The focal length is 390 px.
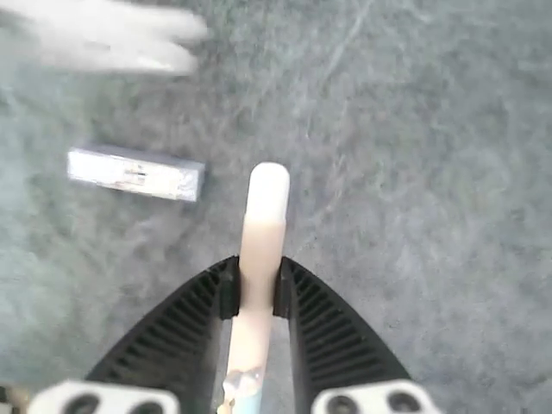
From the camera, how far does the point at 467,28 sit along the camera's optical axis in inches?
6.81

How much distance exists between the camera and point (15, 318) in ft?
0.750

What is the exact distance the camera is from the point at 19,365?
23.9 cm

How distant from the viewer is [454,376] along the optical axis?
234mm

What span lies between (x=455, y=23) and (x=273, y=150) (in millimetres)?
99

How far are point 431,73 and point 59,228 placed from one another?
0.204 m

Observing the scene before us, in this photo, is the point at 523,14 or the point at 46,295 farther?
the point at 46,295

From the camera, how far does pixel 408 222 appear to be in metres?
0.204

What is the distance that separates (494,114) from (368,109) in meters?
0.060

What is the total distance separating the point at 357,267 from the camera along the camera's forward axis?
21.4 centimetres

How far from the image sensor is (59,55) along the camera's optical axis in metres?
0.182

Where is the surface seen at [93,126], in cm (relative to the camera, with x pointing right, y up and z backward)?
(-9.4, 4.0, -19.1)

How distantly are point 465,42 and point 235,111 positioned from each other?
0.357 feet

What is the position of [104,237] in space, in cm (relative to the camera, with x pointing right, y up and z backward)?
(-9.8, -1.6, -21.2)

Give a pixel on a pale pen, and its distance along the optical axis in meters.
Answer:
(266, 203), 0.129 meters

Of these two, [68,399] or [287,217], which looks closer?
[68,399]

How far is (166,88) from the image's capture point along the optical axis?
0.605ft
